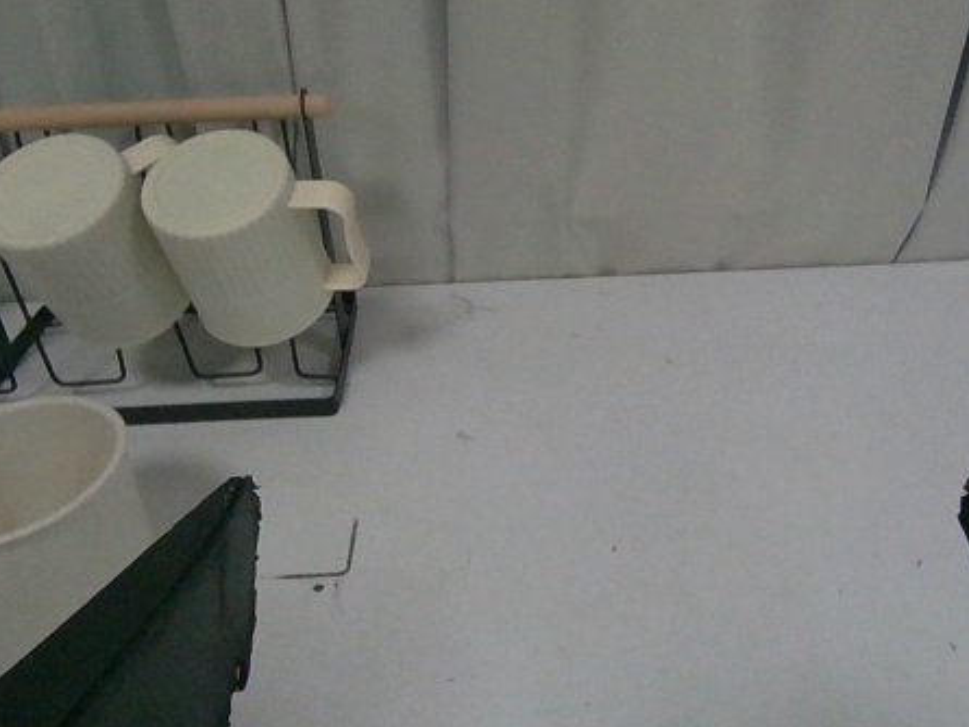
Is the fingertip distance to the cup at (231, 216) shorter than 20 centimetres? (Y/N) N.
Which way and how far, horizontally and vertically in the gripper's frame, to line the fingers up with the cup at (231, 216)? Left 14.3 centimetres, down 11.2 centimetres.
